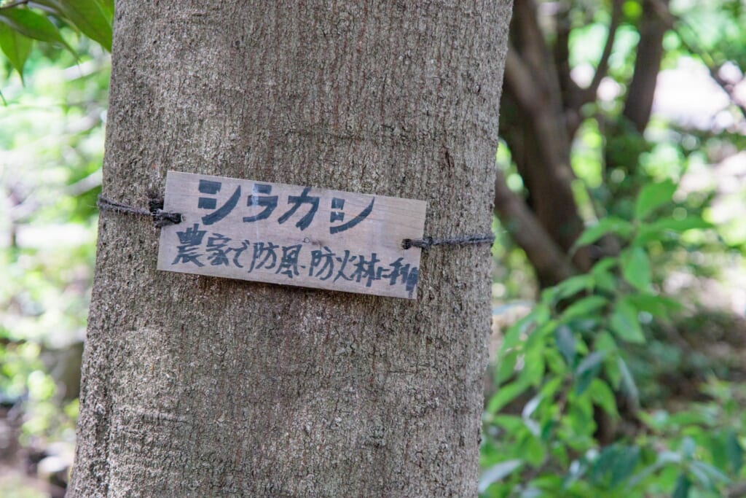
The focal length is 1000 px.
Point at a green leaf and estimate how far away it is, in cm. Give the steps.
Position in the image: (669, 227)
Opposite edges: (634, 236), (709, 222)
Apparent size = √((709 - 634)² + (236 - 222)²) = 76 px
Real size ≈ 8.0 cm
Distance from the camera = focal length · real size / apparent size = 1000 · 8.0 / 76 = 105.3 cm
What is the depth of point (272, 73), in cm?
73.3
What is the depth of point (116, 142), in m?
0.76
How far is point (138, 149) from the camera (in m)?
0.75
